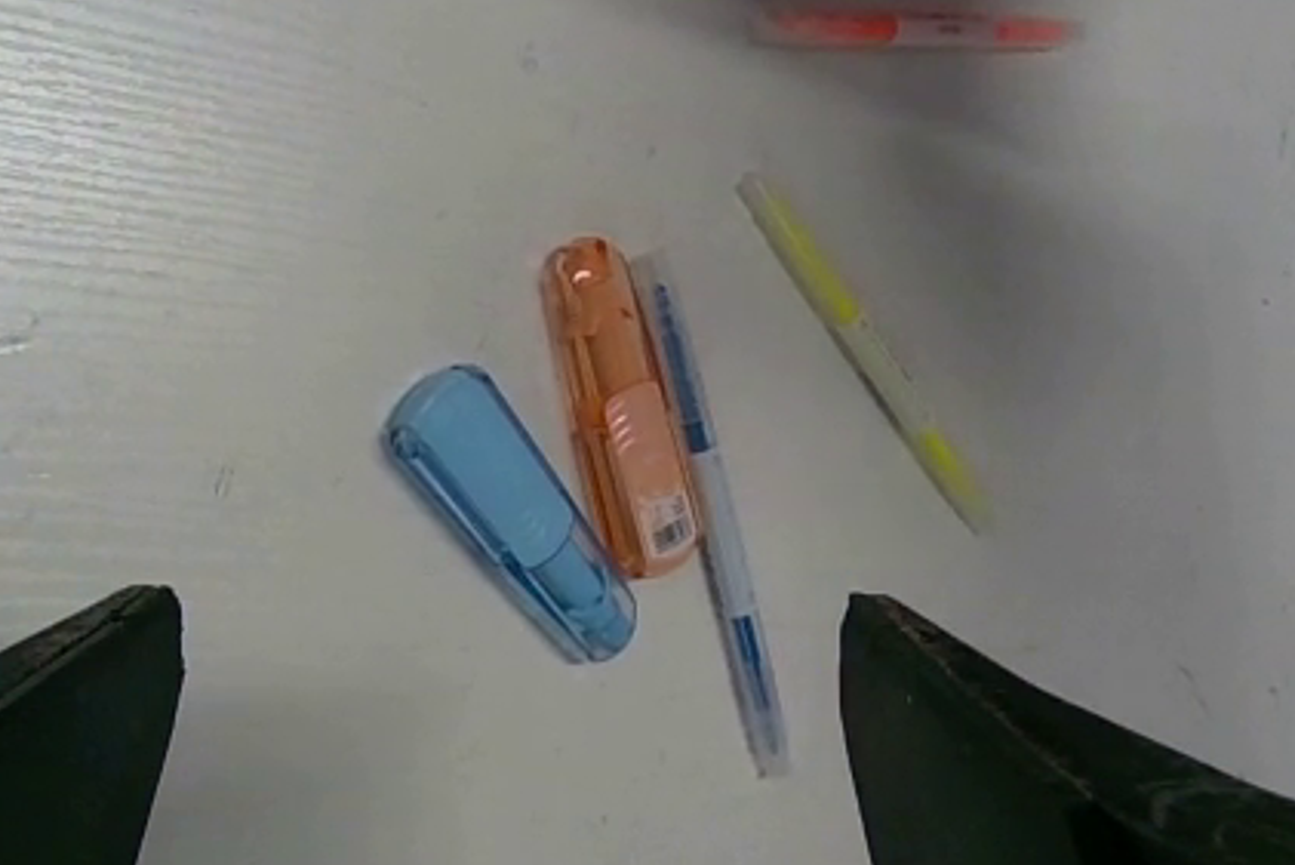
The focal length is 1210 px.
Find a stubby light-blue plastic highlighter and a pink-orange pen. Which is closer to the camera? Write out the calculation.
Stubby light-blue plastic highlighter: at (456, 438), depth ~ 26.7 cm
Pink-orange pen: at (776, 26), depth ~ 32.7 cm
Comparison: 26.7 < 32.7
Closer: stubby light-blue plastic highlighter
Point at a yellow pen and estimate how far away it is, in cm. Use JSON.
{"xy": [832, 300], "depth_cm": 34.5}
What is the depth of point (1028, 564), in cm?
41.9
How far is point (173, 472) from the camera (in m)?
0.242
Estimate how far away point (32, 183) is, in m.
0.223
